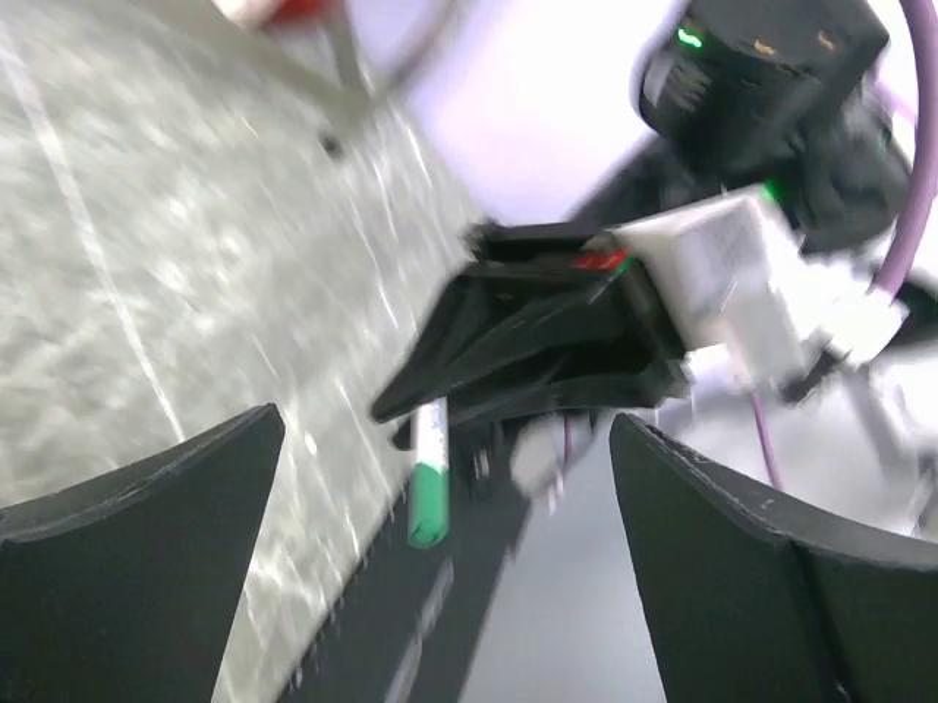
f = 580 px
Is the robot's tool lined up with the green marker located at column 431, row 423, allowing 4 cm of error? no
